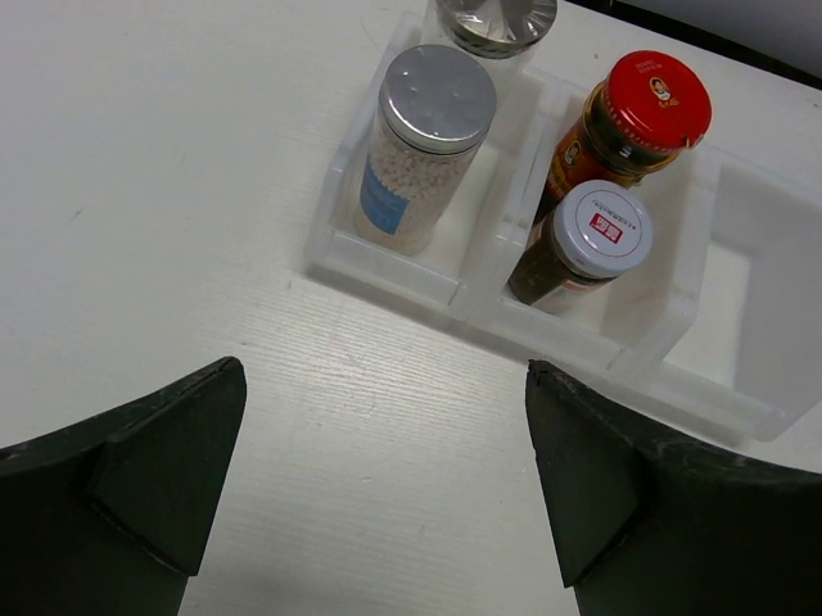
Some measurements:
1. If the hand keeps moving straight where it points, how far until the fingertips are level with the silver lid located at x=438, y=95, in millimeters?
152 mm
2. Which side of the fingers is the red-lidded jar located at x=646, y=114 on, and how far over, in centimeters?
right: 14.2 cm
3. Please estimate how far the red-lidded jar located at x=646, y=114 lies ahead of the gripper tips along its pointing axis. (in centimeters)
18.4 cm
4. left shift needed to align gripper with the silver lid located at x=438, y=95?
nope
